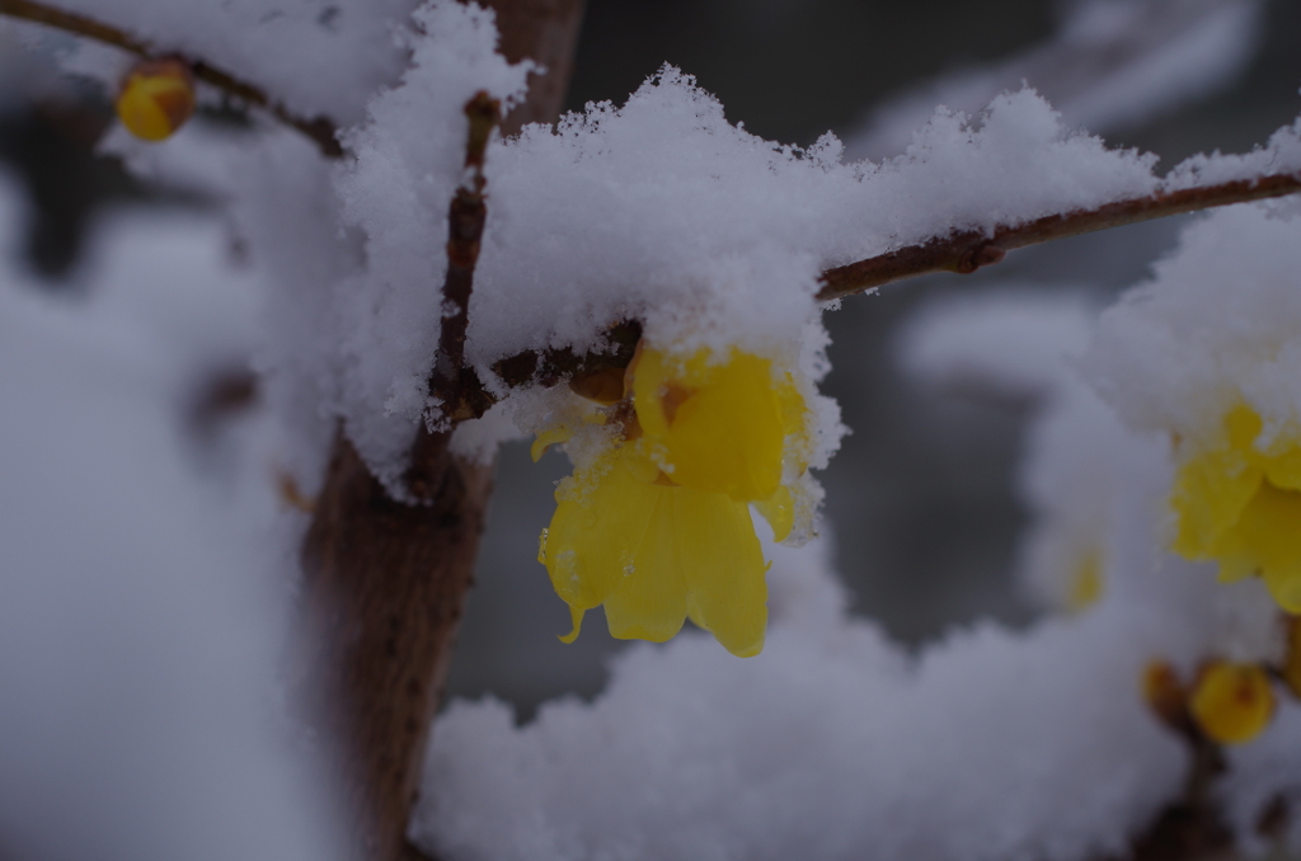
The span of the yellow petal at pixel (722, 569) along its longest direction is 15 millimetres.
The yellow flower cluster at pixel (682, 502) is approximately 23 millimetres in width.
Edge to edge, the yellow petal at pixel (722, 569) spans 7 millimetres.
